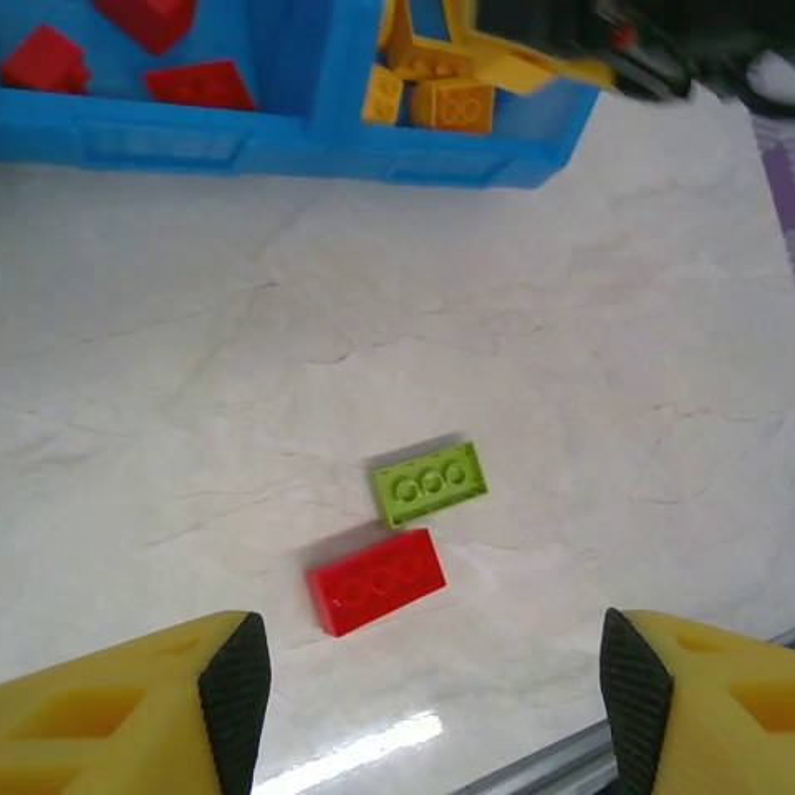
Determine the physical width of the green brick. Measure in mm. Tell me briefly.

Probably around 30 millimetres.

